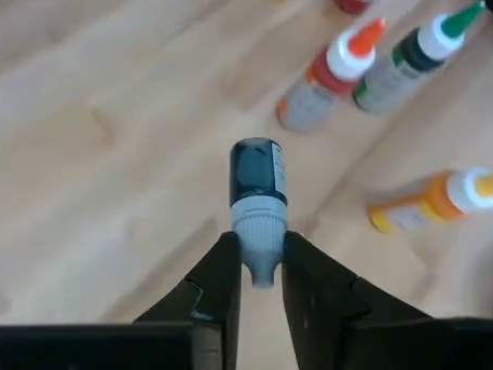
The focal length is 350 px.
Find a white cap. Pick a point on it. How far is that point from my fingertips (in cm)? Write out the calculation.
Where the fingertips would meet: pixel (267, 251), depth ≈ 10.9 cm
White cap: pixel (440, 46), depth ≈ 24.3 cm
Ahead = object depth - fingertip depth = 24.3 - 10.9 = 13.4 cm
Right of the fingertips ≈ 13.5 cm
Down from the fingertips ≈ -12.0 cm
Straight-line distance = √(ahead² + right² + down²) = √(13.4² + 13.5² + (-12.0)²) = 22.5 cm
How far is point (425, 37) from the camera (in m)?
0.246
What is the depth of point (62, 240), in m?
0.239
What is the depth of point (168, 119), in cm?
27.8
